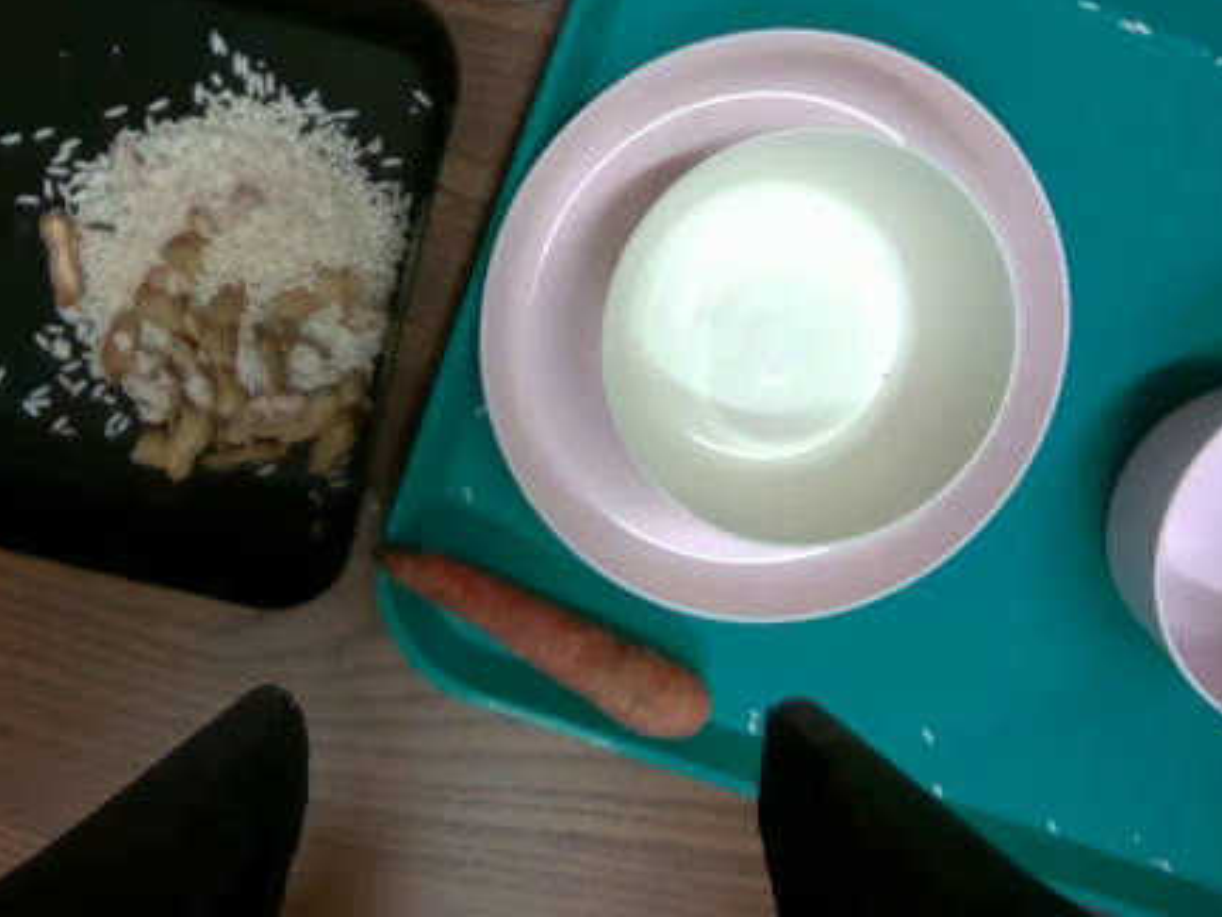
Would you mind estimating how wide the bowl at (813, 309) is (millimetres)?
124 mm
